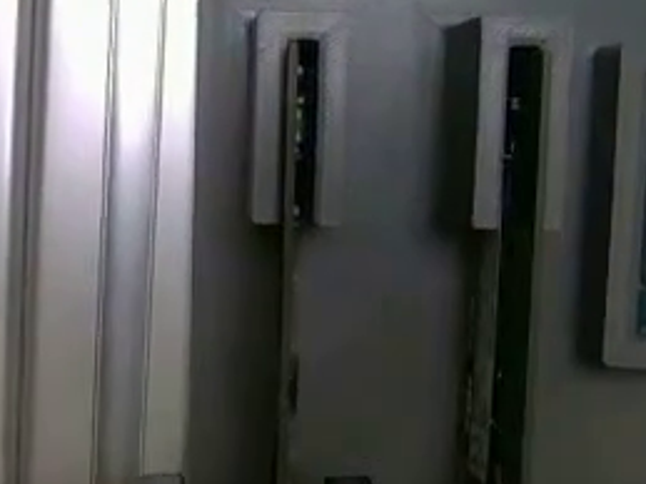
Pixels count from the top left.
what depth is point x=552, y=340 at
Report lengths in centimetres.
19.4 cm
Quick sanity check: point x=415, y=13 more than 10 cm out from the camera? Return a boolean.
true
Along the viewing direction, how far away is point x=56, y=355? Report lengths in centimetres.
18.9 cm
